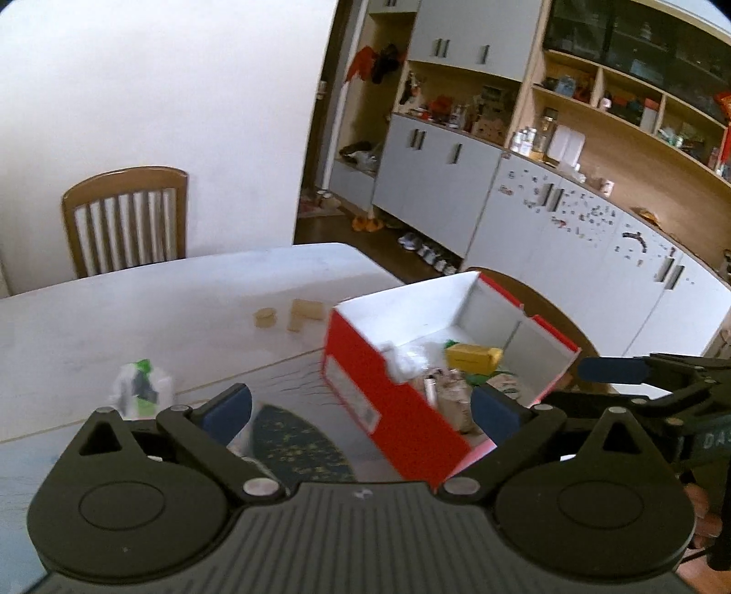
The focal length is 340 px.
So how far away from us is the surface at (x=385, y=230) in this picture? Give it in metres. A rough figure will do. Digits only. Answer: 2.90
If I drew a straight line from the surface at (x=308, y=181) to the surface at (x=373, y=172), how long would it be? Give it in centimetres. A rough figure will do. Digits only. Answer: 80
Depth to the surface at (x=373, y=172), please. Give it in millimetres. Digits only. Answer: 2780
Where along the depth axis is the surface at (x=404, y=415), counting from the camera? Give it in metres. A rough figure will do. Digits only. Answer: 0.31
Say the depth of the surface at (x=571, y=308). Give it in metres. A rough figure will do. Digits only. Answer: 1.74
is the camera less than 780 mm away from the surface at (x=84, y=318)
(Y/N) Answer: Y
